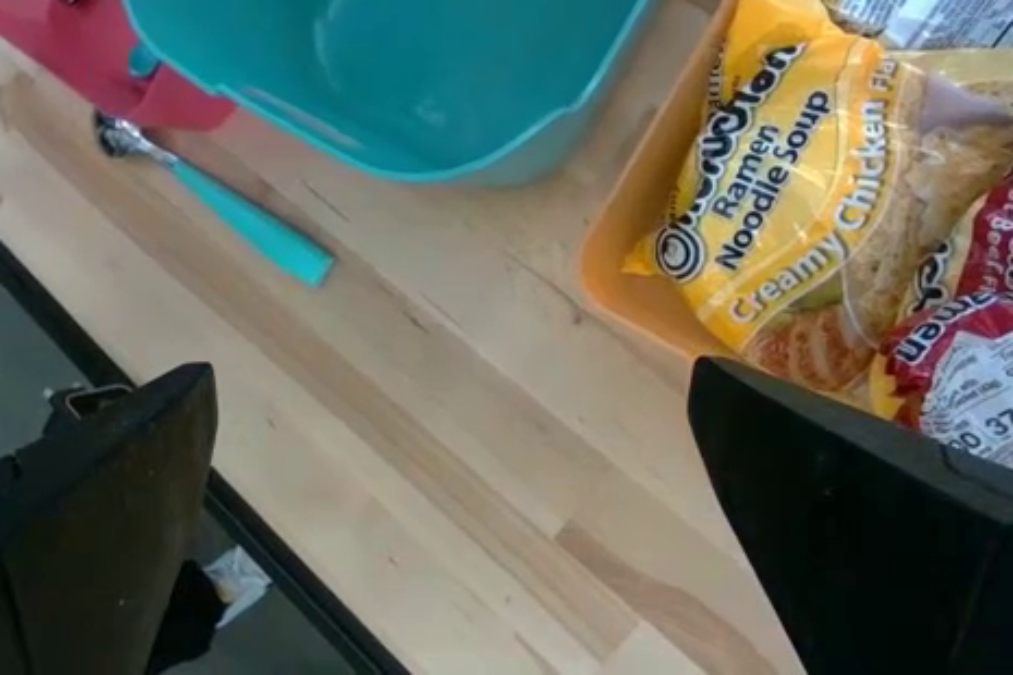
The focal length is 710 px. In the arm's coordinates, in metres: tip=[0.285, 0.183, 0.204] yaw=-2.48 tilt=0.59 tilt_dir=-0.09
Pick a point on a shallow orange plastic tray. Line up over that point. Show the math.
Shallow orange plastic tray: at (643, 281)
Spot straight below the gripper: (647, 336)
Offset right in the picture: about 0.002 m
Offset up in the picture: about 0.022 m
Picture right, in the arm's axes = (cos(yaw), sin(yaw)) = (cos(-2.48), sin(-2.48)) = (-0.789, -0.614)
Picture up, in the arm's axes = (-sin(yaw), cos(yaw)) = (0.614, -0.789)
Move = offset right * picture right + offset up * picture up = 0.002 * (-0.789, -0.614) + 0.022 * (0.614, -0.789) = (0.012, -0.019) m
New position = tip + move = (0.285, 0.183) + (0.012, -0.019) = (0.297, 0.164) m
Distance to move = sqrt(0.012^2 + (-0.019)^2) = 0.022 m
Already lined up (within 0.02 m)? 0.022 >= 0.02, so no
